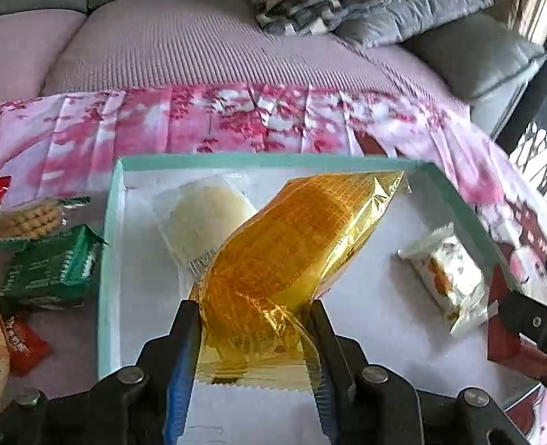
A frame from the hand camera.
does point (425, 164) sit further than 20 inches away from the lens
no
Estimate depth: point (393, 404).
2.6 inches
From the camera, how far is point (105, 389)?
2.6 inches
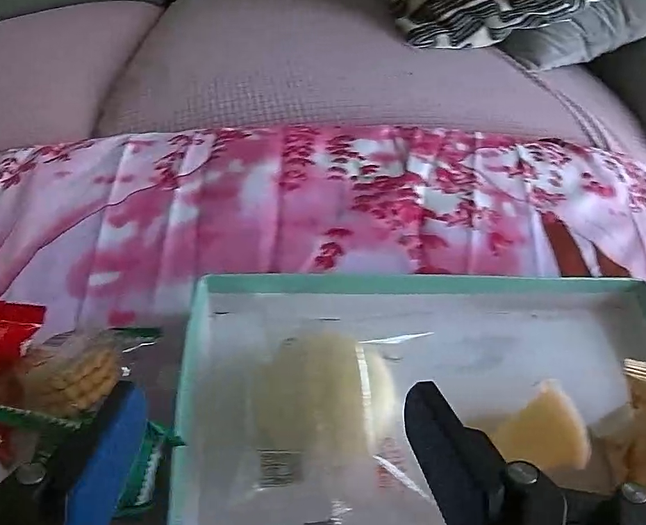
does point (492, 302) sit further than 15 inches away from the lens
no
Estimate depth: point (87, 370).
5.9 inches
From the camera, how far is point (532, 409)?
6.5 inches
